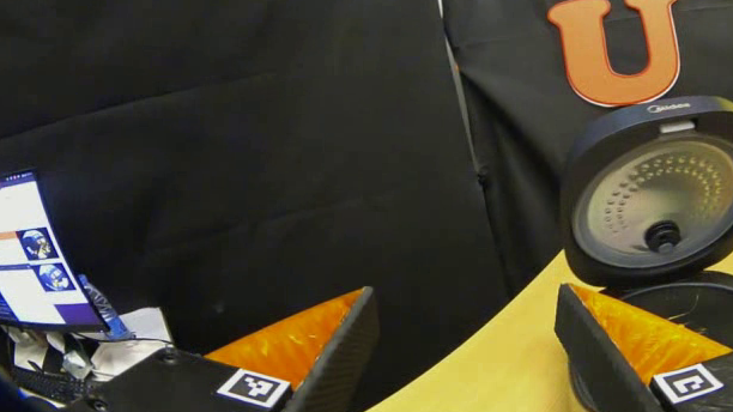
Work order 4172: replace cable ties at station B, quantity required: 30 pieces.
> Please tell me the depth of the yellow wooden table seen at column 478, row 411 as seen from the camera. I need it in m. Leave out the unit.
0.401
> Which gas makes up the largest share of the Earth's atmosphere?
Nitrogen
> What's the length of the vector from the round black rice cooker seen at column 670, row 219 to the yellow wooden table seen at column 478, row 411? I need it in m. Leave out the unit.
0.340
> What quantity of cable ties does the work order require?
30 pieces
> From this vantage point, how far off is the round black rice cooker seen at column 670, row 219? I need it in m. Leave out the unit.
0.297
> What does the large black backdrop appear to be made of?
It appears to be made of fabric.
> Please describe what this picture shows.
The picture shows two gripper fingers with orange inner parts and black-and-white markers in front of a dark backdrop, with an open-lidded black appliance on a yellow surface at the right and a lit screen at the left.
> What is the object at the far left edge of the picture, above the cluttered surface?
It is a lit display screen.
